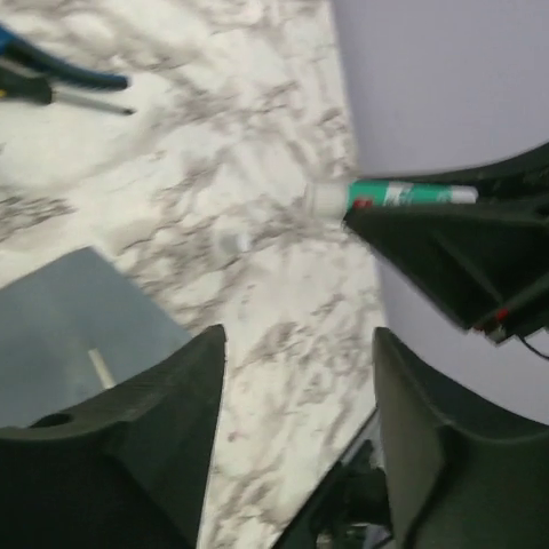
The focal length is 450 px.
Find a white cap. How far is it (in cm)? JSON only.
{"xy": [327, 199], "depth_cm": 19.7}
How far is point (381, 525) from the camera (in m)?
0.590
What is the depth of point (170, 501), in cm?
9.2
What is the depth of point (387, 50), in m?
0.768
